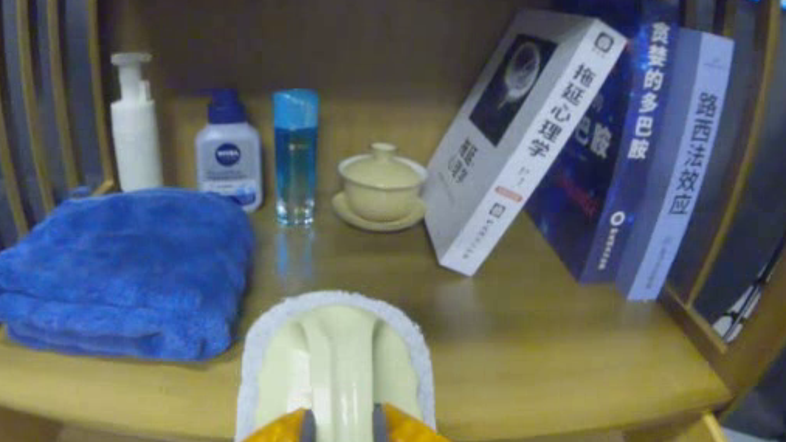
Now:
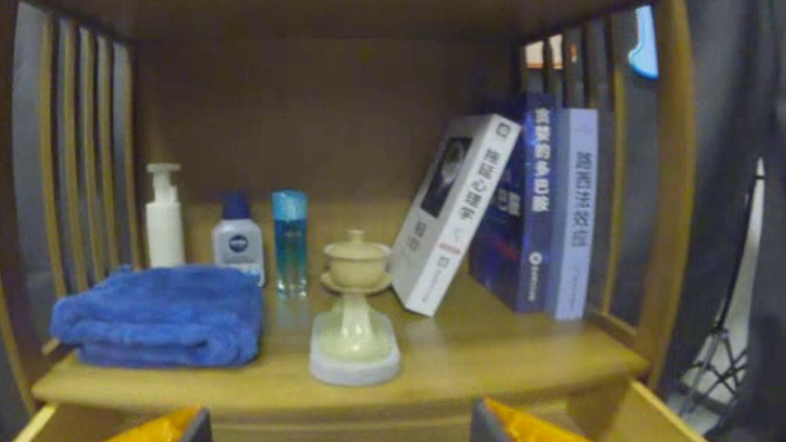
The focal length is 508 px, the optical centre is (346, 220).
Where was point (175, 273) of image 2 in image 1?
[138, 205]
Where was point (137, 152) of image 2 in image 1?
[104, 40]
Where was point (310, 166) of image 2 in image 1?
[328, 56]
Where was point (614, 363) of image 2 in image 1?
[691, 392]
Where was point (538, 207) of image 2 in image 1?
[634, 152]
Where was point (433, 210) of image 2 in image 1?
[490, 131]
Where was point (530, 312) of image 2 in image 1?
[597, 283]
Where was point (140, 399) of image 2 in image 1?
[82, 407]
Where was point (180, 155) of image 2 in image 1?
[157, 43]
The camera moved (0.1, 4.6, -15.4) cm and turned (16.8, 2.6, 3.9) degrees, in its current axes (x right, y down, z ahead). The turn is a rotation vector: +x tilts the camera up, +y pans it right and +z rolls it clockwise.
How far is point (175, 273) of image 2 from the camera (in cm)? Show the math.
In image 1: (138, 205)
Lens distortion: too large to triangulate
Depth by eye ~ 49.1 cm
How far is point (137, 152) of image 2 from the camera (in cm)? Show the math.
In image 1: (104, 40)
Lens distortion: too large to triangulate
Depth by eye ~ 63.2 cm
